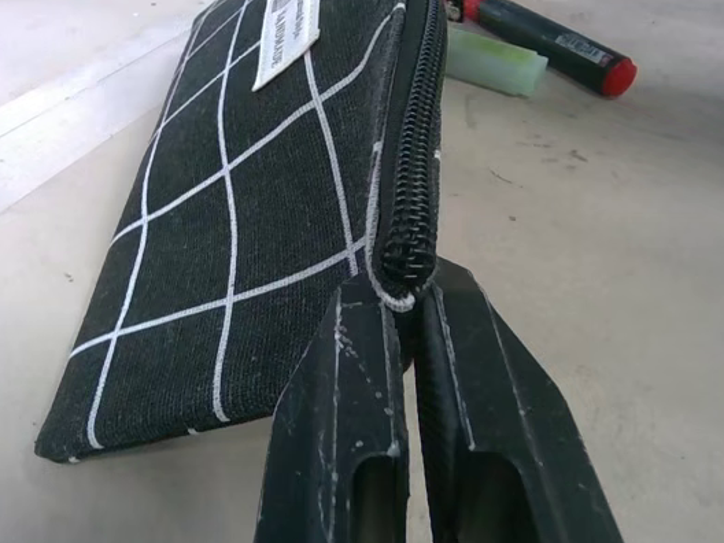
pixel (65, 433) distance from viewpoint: 127 mm.
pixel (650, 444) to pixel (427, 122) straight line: 97 mm.
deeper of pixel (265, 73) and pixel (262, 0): Pixel (262, 0).
